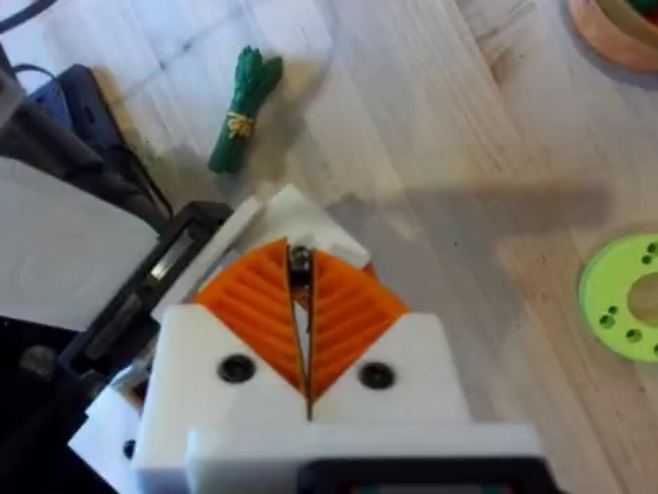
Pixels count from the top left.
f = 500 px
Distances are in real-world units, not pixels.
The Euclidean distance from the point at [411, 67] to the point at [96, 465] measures 33.1 centimetres.
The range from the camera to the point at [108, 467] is 24.4 centimetres.
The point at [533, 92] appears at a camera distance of 36.8 centimetres.
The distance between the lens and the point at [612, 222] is 36.9 centimetres.
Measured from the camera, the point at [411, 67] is 38.0 centimetres away.
